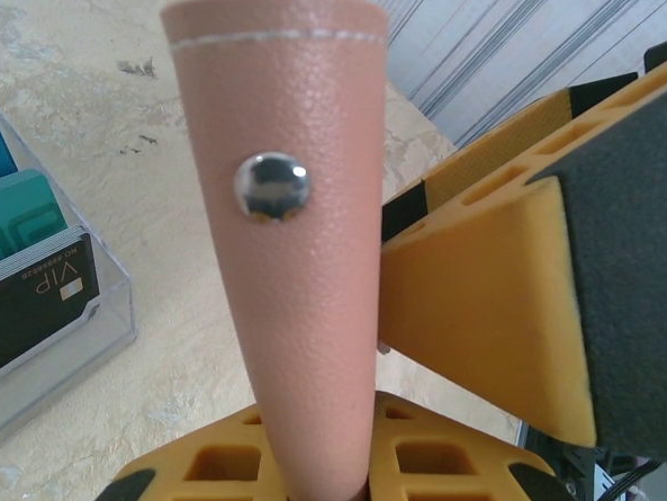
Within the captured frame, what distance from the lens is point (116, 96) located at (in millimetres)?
321

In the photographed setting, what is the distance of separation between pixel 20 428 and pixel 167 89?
266mm

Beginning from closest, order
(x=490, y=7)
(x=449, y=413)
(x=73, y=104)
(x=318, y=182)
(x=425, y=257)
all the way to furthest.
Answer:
(x=318, y=182) → (x=425, y=257) → (x=73, y=104) → (x=449, y=413) → (x=490, y=7)

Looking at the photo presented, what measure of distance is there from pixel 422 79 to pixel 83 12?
43.8 centimetres

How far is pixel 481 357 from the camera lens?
0.063m

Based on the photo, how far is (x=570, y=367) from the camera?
0.054 metres

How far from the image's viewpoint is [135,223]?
27.8cm

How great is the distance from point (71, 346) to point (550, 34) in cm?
59.8

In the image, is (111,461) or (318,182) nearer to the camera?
(318,182)

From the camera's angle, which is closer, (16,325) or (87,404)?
(16,325)

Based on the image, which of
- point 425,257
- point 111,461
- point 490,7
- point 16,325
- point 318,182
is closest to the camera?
point 318,182

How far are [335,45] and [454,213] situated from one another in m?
0.035

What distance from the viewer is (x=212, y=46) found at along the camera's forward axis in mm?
37

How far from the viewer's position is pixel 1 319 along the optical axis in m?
0.178

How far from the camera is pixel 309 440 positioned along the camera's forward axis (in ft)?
0.165

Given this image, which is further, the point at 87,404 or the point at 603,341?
the point at 87,404

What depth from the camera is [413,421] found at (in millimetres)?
77

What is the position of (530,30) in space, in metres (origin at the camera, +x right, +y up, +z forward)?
(0.244, 0.271, 0.545)

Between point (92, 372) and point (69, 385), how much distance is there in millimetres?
12

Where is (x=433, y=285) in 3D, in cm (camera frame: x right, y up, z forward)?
(1.5, -0.5, 6.6)

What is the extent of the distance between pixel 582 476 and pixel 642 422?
15.98 inches

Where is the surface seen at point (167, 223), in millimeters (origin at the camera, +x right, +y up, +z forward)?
(-111, 18, 290)

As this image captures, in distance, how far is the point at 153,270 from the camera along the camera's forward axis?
268 millimetres
